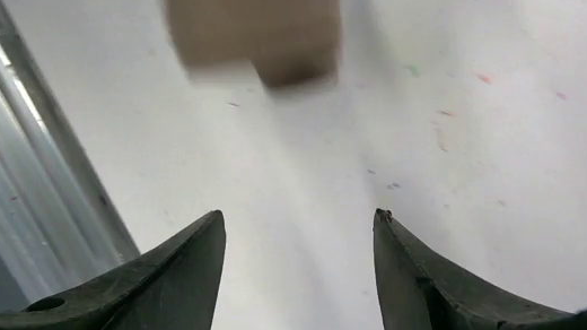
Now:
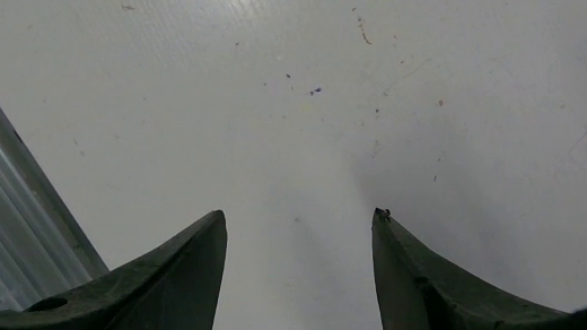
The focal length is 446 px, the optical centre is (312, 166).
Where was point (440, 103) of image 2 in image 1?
[501, 203]
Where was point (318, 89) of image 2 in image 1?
[396, 185]
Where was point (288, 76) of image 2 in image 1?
[370, 172]
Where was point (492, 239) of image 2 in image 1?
hidden
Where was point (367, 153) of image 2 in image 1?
[433, 239]
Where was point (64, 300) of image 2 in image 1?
on the gripper
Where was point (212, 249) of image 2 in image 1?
on the gripper
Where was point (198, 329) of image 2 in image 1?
on the gripper
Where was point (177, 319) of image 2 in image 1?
on the gripper
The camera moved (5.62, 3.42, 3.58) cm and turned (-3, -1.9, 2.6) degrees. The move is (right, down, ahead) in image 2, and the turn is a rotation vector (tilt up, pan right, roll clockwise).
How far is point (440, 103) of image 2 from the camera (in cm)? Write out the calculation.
Same point in image 1: (501, 203)
Lens distortion: small
Without the rotation = (501, 203) rotated by (3, 1.9, -2.6) degrees = (519, 171)
Parallax in x = 519 - 440 = 79 px
Pixels from centre = 519 - 312 = 207 px
Depth = (focal length * move right - pixels from centre * move ahead) / parallax = (446 * 5.62 - 207 * 3.58) / 79 = (2506.52 - 741.06) / 79 = 1765.46 / 79 = 22.3 cm
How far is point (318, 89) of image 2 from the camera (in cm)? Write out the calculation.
Same point in image 1: (396, 185)
Lens distortion: small
Without the rotation = (396, 185) rotated by (3, 1.9, -2.6) degrees = (412, 158)
Parallax in x = 412 - 318 = 94 px
Pixels from centre = 412 - 312 = 100 px
Depth = (focal length * move right - pixels from centre * move ahead) / parallax = (446 * 5.62 - 100 * 3.58) / 94 = (2506.52 - 358) / 94 = 2148.52 / 94 = 22.9 cm
